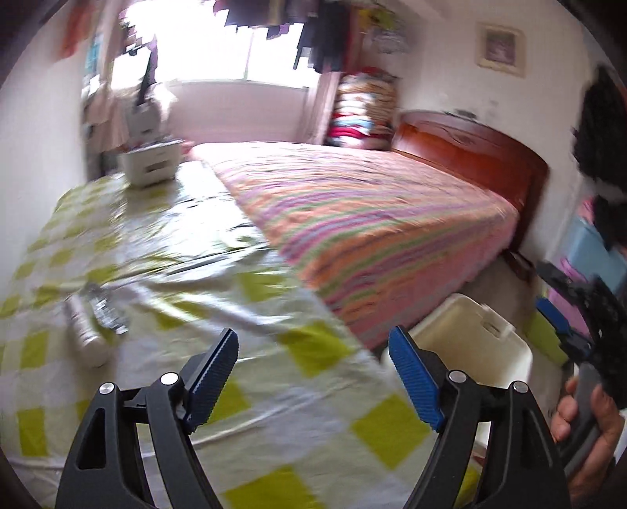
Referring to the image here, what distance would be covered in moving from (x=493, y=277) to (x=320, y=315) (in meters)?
1.697

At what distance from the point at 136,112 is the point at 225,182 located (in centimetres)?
148.5

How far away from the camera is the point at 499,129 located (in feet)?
4.551

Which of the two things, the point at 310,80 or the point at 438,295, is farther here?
the point at 310,80

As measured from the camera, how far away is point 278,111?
2.463m

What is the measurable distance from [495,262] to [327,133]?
235.0 cm

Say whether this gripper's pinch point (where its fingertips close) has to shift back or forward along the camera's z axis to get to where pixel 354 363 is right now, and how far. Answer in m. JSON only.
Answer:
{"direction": "forward", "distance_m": 0.084}

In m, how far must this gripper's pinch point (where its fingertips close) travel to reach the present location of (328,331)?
0.122

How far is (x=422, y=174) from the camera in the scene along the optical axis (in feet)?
4.670

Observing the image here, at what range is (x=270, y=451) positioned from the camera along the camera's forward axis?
136 mm

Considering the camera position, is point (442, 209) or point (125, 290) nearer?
point (125, 290)

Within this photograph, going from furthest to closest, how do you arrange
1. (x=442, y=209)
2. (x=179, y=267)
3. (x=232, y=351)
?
(x=442, y=209) → (x=179, y=267) → (x=232, y=351)

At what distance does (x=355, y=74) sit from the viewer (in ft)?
6.942

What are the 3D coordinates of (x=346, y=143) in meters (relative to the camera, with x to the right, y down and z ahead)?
(0.373, -1.386, 2.471)

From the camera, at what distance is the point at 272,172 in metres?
0.749

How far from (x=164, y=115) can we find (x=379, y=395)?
222.7cm

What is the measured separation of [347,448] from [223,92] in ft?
9.612

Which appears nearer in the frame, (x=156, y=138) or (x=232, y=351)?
(x=232, y=351)

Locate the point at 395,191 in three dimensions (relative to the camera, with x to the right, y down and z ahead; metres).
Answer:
(0.288, -0.263, 0.789)

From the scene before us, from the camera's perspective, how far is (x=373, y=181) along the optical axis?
0.855m

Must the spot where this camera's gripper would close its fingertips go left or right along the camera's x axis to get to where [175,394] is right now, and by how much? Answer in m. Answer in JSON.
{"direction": "left", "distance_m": 0.047}

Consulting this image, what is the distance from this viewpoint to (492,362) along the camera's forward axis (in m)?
0.281

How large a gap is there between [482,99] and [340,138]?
1.681 meters

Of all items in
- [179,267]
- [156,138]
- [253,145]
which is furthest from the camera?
[156,138]

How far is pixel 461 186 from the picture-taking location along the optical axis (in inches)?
57.03

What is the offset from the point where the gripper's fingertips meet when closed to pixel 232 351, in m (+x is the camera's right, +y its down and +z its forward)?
(-0.039, 0.007, -0.024)

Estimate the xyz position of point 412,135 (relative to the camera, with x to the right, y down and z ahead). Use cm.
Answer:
(105.2, -138.4, 212.3)
